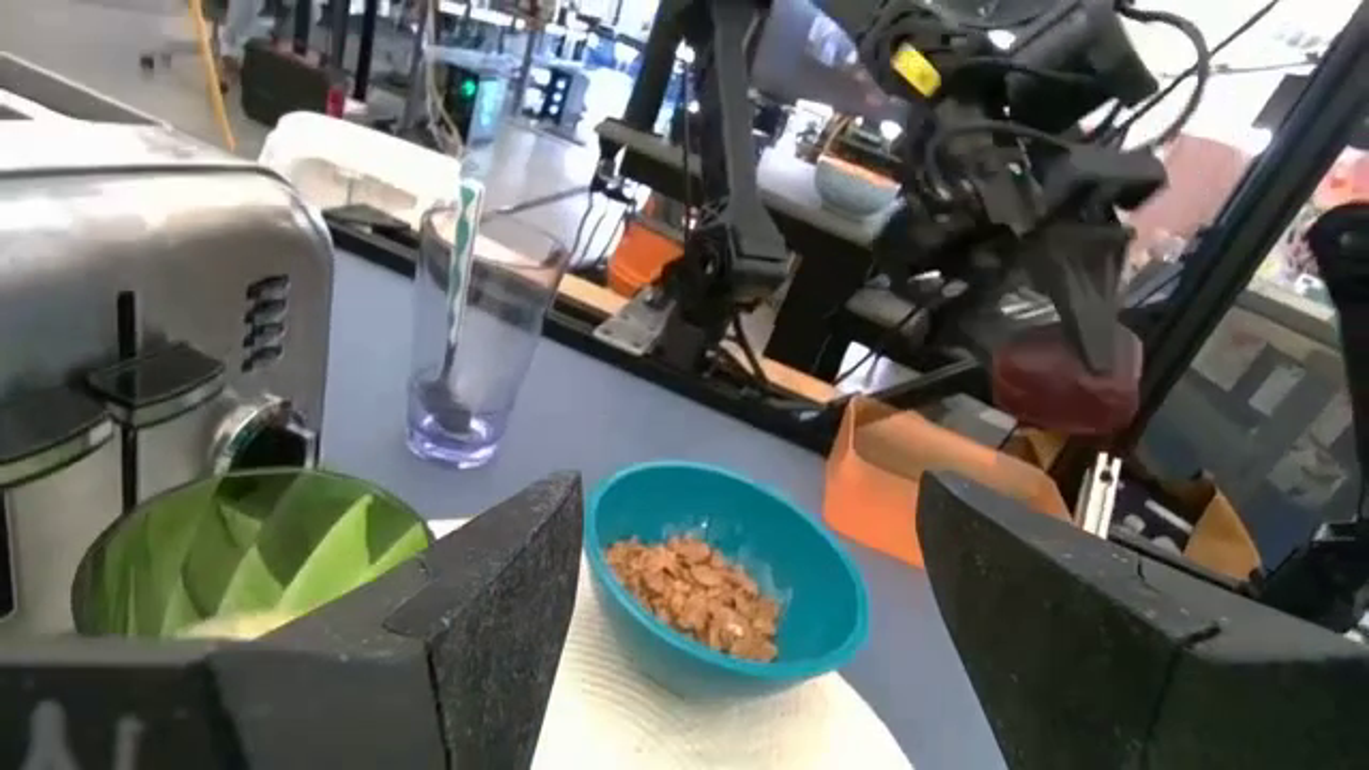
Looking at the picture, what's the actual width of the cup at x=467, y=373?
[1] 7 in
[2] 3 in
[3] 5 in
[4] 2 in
2
